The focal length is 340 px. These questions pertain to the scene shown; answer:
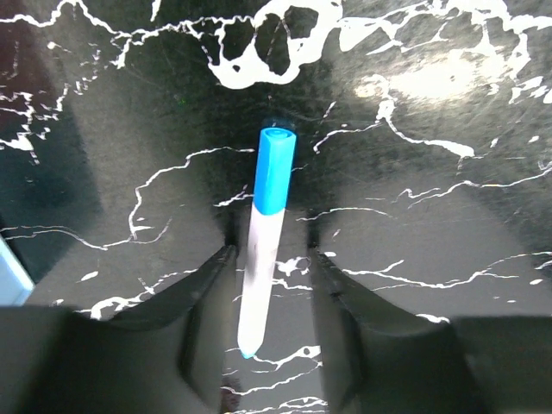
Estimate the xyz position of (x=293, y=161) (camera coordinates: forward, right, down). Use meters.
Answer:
(0.127, 0.006, -0.018)

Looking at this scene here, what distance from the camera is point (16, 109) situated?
117 mm

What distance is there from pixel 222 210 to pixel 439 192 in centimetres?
8.8

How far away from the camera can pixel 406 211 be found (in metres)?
0.14

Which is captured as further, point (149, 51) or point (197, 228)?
point (197, 228)

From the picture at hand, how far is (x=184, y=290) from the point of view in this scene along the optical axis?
0.304ft

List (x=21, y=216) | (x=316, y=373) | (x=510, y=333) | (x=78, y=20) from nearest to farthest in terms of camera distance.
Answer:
1. (x=510, y=333)
2. (x=78, y=20)
3. (x=21, y=216)
4. (x=316, y=373)

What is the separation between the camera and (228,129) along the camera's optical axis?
0.395ft

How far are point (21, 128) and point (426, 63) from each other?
0.14 meters

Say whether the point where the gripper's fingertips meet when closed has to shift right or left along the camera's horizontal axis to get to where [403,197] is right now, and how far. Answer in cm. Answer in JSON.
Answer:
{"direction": "right", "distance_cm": 5.3}

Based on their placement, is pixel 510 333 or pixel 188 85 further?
pixel 188 85

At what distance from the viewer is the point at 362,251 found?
151 mm

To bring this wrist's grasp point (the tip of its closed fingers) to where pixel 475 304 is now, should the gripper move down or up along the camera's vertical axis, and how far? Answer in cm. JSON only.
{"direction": "down", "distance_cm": 2.8}

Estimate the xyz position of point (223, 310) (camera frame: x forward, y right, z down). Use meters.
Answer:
(0.110, -0.018, 0.033)

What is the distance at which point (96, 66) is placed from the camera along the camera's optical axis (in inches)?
4.29

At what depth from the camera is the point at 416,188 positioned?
0.13 meters

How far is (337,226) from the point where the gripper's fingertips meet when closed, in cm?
3.1

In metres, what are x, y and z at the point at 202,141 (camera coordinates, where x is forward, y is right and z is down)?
(0.123, -0.027, -0.025)

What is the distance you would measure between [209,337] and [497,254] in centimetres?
13.5

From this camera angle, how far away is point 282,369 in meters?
0.20

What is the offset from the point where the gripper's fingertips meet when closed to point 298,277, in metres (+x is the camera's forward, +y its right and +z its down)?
(0.010, 0.012, 0.012)

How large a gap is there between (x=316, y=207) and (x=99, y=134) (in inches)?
3.41

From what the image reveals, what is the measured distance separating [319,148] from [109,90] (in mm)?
75

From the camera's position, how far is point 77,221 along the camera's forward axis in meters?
0.14

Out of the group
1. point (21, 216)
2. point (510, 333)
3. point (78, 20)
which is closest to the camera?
point (510, 333)

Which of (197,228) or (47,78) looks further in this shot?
(197,228)
